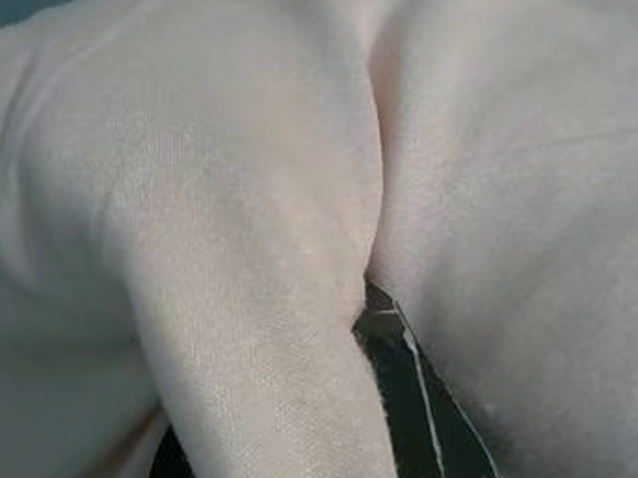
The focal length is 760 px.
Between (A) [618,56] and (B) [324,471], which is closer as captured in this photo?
(B) [324,471]

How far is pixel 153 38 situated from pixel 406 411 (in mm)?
64

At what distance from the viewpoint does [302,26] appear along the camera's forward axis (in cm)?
11.1

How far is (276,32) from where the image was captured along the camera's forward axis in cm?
11.0

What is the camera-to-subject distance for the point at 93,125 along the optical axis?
0.288ft

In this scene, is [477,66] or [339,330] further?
[477,66]

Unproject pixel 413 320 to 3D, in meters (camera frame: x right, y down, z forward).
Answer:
(0.012, 0.010, 0.097)

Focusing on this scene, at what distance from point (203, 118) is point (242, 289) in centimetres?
2.6

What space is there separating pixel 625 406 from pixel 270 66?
6.0 cm

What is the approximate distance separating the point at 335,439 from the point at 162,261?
0.074 feet

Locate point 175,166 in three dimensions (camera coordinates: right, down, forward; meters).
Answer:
(-0.015, -0.008, 0.078)

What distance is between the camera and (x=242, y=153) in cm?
8.1

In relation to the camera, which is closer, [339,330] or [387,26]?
[339,330]

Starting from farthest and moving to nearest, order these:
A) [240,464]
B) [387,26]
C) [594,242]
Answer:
[387,26] → [594,242] → [240,464]

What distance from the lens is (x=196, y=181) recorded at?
7.6 centimetres

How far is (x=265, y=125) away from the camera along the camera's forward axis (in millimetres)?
89

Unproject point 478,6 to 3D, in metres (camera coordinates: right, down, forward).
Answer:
(0.026, -0.038, 0.125)

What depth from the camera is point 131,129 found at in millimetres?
85

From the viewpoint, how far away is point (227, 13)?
11.3 cm

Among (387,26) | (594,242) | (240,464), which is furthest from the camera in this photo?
(387,26)

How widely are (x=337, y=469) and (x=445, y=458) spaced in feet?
0.042

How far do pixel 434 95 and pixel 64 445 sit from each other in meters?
0.077

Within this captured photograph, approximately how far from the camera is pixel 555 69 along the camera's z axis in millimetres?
114
